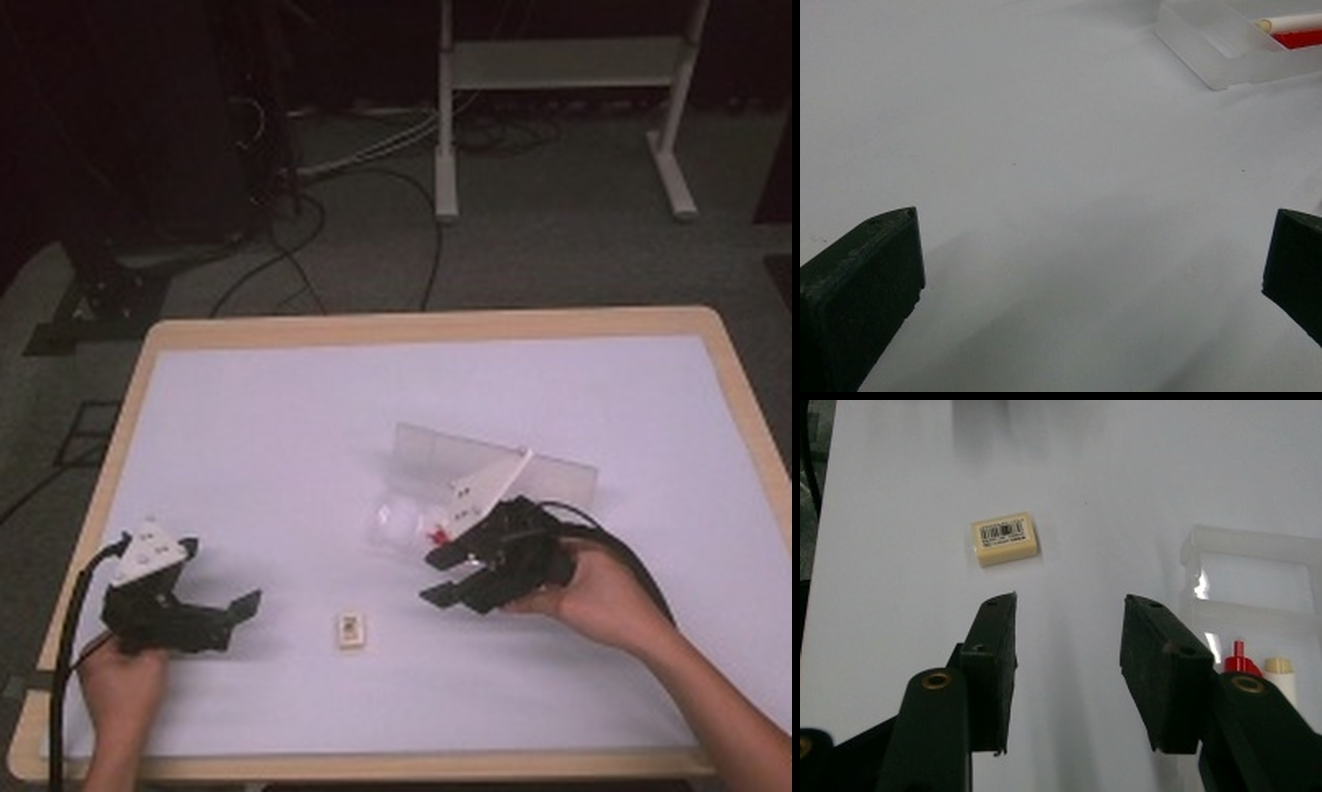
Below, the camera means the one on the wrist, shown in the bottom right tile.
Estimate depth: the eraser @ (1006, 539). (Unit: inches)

7 inches

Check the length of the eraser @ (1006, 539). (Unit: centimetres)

3 centimetres

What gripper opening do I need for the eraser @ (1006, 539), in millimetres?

24 millimetres

